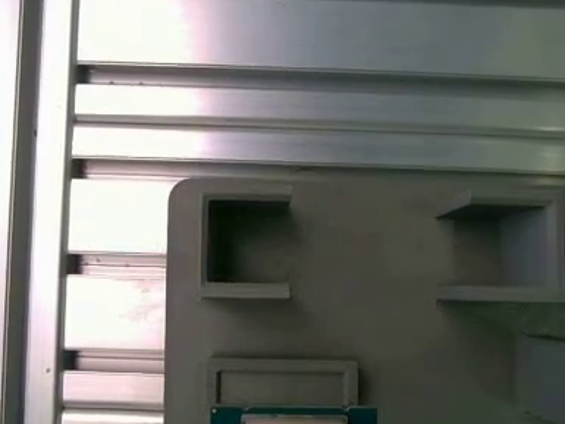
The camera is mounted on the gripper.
does point column 166, row 94 sit further than 0.5 metres away from the lens
=> No
Given 0.33 metres, is point column 231, row 327 nearer the camera than that?
=> Yes
From the camera's point of view, is point column 261, row 330 more than 0.5 metres away?
=> No
Report the point-to-point distance between point column 404, row 22 and point column 207, row 405.
=> Approx. 0.177 metres
Estimate the distance between the camera and point column 207, row 405.
=> Approx. 0.217 metres
